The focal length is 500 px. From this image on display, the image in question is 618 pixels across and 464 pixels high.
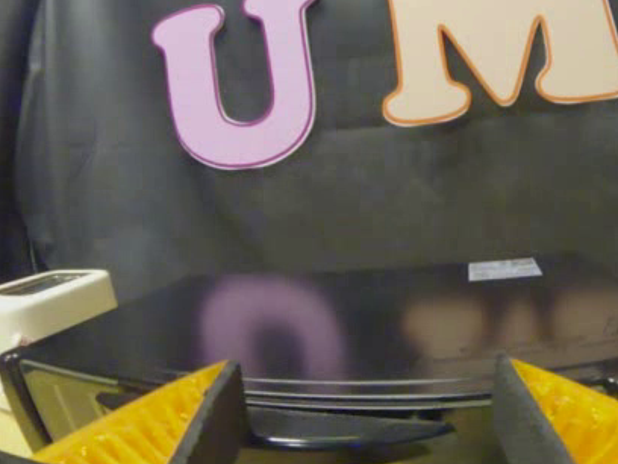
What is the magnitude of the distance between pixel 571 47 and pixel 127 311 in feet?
1.88

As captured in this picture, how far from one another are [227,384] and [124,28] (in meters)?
0.83

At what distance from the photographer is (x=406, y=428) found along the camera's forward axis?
0.15 metres

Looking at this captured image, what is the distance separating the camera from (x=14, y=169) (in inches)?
33.90

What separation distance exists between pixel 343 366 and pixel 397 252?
45.9 cm

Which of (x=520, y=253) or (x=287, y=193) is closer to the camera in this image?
(x=520, y=253)

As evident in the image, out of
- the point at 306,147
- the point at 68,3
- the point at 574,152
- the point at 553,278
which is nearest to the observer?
the point at 553,278

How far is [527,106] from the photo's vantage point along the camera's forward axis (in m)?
0.54

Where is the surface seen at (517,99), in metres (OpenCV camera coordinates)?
(0.252, -0.182, 0.544)

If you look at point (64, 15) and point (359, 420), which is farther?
point (64, 15)

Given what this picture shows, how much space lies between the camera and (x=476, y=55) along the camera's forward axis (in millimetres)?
546

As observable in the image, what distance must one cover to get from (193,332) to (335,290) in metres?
0.10

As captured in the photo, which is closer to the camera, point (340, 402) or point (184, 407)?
point (184, 407)

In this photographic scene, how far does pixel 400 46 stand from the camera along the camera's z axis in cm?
57.8

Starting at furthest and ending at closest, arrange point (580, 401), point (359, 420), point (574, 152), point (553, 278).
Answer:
1. point (574, 152)
2. point (553, 278)
3. point (359, 420)
4. point (580, 401)

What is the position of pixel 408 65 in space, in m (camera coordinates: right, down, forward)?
(0.122, -0.238, 0.580)

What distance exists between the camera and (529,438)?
10.4 cm

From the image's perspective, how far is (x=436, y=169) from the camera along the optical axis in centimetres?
60.0

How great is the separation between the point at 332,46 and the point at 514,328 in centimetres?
52.7

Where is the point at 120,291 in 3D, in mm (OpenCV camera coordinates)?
(-344, 131, 856)

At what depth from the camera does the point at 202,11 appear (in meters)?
0.69

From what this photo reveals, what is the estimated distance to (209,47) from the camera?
27.44 inches

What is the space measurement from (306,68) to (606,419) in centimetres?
62.5
